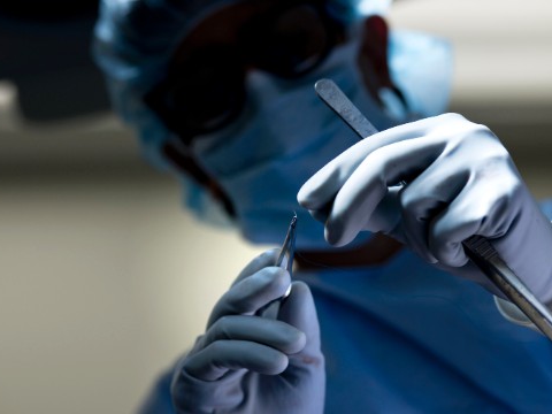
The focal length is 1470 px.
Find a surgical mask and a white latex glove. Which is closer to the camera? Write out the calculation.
Surgical mask: at (285, 147), depth ≈ 111.6 cm
White latex glove: at (441, 201), depth ≈ 79.1 cm
Comparison: 79.1 < 111.6
Answer: white latex glove
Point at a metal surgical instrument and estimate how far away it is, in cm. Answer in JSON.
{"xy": [483, 254], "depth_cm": 79.7}
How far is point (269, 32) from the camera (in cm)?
115.2
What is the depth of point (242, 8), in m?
1.174
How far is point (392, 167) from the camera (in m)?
0.793
